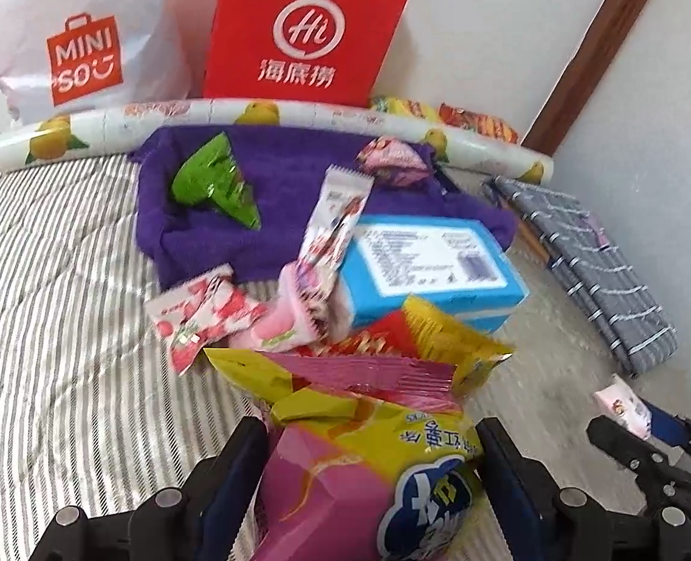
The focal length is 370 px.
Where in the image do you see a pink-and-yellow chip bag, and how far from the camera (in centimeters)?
(340, 512), 6.5 centimeters

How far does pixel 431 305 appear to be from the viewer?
216mm

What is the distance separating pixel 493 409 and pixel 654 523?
0.21 metres

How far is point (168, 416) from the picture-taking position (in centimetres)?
18.5

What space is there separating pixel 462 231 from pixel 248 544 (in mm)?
270

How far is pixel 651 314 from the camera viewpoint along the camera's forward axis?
413 millimetres

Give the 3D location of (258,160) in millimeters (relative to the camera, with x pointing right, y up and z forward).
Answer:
(-97, 135, 396)

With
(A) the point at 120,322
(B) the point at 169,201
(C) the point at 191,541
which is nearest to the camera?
(C) the point at 191,541

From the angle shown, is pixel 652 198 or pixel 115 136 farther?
pixel 652 198

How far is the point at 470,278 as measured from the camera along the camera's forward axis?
25.6cm

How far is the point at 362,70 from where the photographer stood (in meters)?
0.44

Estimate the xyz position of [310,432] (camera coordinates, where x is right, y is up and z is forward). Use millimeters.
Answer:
(-9, -37, 85)

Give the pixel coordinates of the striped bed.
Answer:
[12,379]

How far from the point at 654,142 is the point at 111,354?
0.85m

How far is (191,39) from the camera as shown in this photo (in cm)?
41.8

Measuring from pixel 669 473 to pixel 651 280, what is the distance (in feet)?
1.99

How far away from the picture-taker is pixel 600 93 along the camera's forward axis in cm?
58.6

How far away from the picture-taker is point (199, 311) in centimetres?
21.5

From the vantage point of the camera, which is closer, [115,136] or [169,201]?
[169,201]
